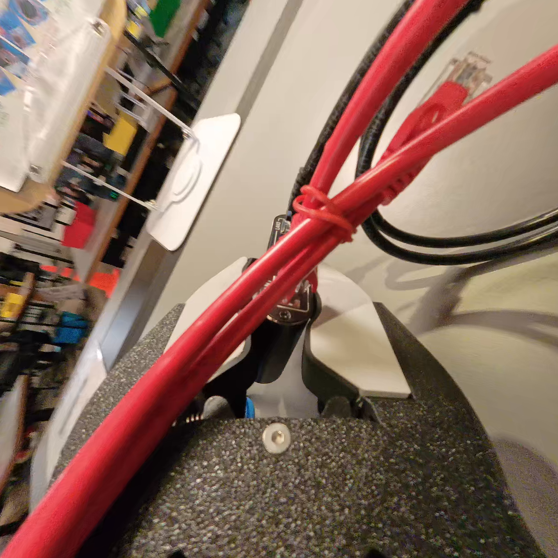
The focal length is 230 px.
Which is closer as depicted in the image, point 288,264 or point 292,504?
point 292,504

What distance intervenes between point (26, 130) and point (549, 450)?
53.4 centimetres

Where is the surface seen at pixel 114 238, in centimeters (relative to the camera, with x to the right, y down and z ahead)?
(-103.2, -25.3, 146.9)

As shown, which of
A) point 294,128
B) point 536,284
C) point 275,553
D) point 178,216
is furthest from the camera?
point 178,216

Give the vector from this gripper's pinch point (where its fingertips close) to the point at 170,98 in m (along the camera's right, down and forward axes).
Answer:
(-0.593, -0.979, 1.136)

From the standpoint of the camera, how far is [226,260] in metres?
0.269

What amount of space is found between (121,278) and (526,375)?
1.814 ft

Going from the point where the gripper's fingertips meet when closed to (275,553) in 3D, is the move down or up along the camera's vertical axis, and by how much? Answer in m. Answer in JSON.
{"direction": "down", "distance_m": 0.053}

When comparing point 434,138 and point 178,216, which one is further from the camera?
point 178,216

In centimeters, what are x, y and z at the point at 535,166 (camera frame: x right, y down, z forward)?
(13.7, -6.0, 12.5)

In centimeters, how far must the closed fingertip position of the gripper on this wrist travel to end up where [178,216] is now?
29.4

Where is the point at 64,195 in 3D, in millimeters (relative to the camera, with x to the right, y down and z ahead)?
(-1528, -592, 1665)

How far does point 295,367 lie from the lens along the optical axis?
17.8 centimetres

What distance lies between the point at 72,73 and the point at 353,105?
42.6 centimetres

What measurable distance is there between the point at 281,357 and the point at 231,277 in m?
0.042

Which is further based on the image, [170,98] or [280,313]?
[170,98]

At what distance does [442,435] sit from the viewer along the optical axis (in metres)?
0.054

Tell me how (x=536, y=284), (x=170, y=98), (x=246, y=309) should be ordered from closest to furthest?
(x=246, y=309), (x=536, y=284), (x=170, y=98)

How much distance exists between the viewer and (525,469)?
99 mm

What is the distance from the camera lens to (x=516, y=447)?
0.334 ft

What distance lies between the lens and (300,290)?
0.089 meters

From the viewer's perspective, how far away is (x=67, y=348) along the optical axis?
3.371 m

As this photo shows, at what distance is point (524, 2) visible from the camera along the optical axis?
15.1 cm

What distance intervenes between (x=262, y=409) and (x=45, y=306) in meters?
6.473

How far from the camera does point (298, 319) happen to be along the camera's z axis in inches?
3.33

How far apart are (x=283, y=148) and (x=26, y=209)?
0.359m

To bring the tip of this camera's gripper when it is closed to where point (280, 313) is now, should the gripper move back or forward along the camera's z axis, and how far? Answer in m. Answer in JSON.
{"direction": "back", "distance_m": 0.060}
